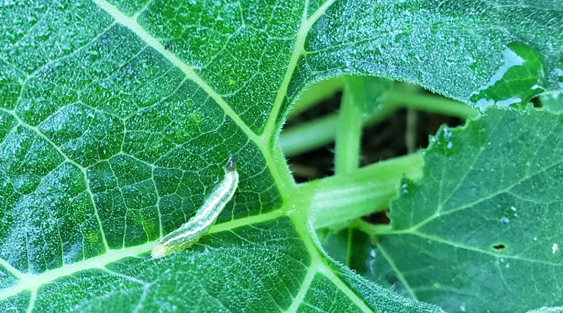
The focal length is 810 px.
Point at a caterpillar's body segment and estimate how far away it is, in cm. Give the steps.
Location: (200, 216)
Opposite edges: (157, 257), (238, 173)
Size in the image = √((238 - 157)² + (257 - 173)²) = 117 px
True size ≈ 1.3 cm
Distance from the camera = focal length · true size / size in the image = 810 · 1.3 / 117 = 9.0 cm
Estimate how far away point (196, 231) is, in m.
0.090
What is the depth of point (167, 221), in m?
0.092
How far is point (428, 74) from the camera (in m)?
0.092
